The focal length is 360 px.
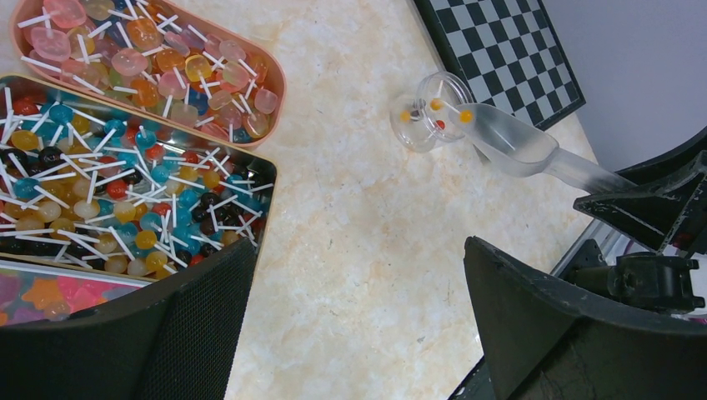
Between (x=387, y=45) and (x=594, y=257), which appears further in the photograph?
(x=594, y=257)

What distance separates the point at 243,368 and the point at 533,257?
0.44 meters

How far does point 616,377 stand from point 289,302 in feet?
1.02

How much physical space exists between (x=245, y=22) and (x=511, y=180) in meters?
0.42

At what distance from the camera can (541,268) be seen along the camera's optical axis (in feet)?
1.81

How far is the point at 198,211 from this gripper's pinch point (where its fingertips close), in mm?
204

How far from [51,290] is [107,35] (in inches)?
7.44

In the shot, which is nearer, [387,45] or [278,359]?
[278,359]

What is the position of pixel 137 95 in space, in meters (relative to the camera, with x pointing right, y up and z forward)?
(-0.168, 0.079, 0.270)

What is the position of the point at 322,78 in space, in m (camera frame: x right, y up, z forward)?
(-0.042, 0.138, 0.409)

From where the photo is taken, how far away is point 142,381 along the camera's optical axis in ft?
0.24

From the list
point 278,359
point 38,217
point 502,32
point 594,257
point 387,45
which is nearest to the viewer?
point 38,217

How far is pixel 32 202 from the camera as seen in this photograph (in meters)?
0.23

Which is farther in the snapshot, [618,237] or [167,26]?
[618,237]

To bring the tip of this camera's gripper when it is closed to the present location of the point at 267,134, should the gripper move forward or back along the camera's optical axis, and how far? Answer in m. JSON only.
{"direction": "forward", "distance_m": 0.177}

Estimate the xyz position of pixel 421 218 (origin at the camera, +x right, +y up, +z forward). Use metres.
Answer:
(0.077, -0.023, 0.446)

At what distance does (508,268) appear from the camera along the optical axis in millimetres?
106

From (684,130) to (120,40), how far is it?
0.83 meters

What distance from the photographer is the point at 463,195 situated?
0.49 metres

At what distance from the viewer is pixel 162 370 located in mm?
79

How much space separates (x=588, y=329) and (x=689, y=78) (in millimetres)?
755

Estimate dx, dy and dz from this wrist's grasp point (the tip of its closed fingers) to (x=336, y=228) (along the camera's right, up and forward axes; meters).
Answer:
(-0.024, -0.011, 0.234)

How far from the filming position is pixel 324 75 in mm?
412

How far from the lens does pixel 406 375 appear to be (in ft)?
1.30

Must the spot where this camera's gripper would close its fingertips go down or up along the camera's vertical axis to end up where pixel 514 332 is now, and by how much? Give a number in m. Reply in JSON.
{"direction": "down", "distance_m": 0.018}

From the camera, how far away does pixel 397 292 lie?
408 mm

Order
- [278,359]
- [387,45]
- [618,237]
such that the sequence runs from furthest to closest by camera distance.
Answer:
[618,237] → [387,45] → [278,359]
